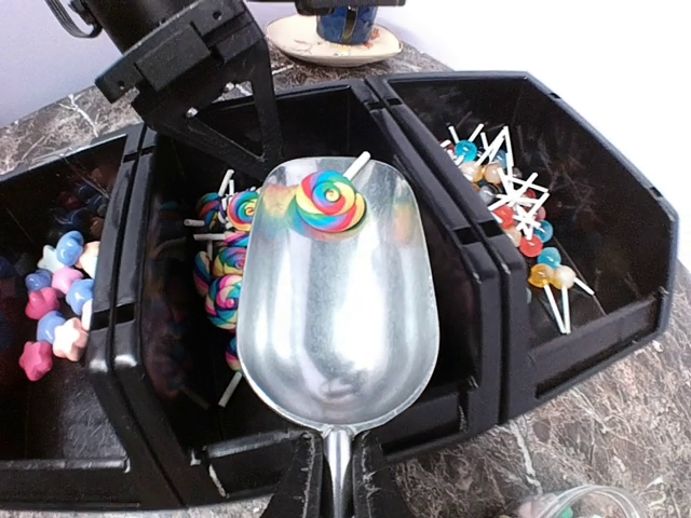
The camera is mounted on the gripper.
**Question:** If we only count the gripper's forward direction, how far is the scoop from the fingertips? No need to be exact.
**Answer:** 33mm.

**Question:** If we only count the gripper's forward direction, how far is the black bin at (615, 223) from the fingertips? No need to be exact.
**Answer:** 97mm.

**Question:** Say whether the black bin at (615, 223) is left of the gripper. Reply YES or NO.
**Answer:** NO.

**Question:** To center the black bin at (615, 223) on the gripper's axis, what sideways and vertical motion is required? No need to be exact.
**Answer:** 157mm to the right; 34mm up.

